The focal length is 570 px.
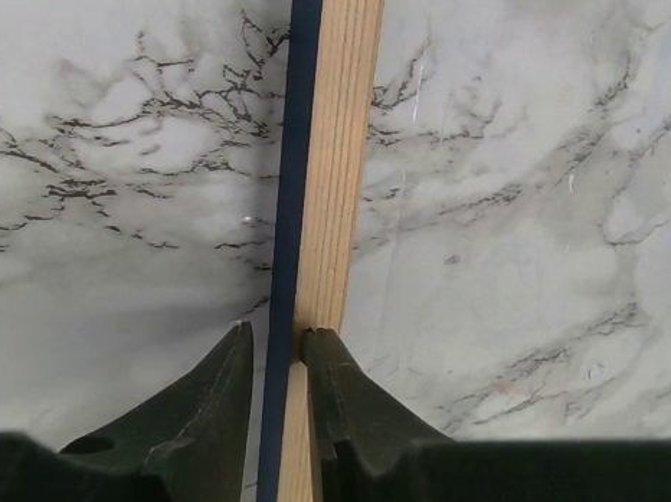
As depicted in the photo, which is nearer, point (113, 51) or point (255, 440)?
point (113, 51)

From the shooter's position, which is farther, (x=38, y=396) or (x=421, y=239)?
(x=421, y=239)

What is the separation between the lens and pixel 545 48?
6.85 inches

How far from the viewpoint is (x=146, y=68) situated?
0.129 meters

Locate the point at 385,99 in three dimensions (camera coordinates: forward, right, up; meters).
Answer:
(0.158, 0.013, 0.042)

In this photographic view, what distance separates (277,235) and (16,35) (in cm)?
7.7

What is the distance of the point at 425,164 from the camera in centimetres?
17.1

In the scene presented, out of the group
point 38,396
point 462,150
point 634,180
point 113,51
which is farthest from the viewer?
point 634,180

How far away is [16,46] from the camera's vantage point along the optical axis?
0.117 metres

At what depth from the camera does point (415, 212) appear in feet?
0.576

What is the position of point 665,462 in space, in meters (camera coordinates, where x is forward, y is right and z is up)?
(0.034, 0.020, -0.013)

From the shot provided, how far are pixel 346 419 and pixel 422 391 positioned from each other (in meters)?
0.128

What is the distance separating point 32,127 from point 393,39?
0.093 metres

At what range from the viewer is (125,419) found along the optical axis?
0.275 feet

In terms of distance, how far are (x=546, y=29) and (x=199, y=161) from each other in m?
0.110

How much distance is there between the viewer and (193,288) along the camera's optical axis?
15.3 cm

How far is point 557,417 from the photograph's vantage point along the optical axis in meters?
0.248

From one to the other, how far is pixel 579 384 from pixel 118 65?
21.9 cm

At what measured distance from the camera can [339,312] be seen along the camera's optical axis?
0.496 ft

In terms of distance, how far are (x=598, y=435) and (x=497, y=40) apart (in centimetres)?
19.4

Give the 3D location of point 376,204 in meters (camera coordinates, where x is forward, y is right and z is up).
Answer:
(0.169, 0.012, 0.014)

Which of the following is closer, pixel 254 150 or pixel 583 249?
pixel 254 150

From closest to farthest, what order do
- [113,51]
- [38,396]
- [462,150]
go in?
[113,51] → [38,396] → [462,150]
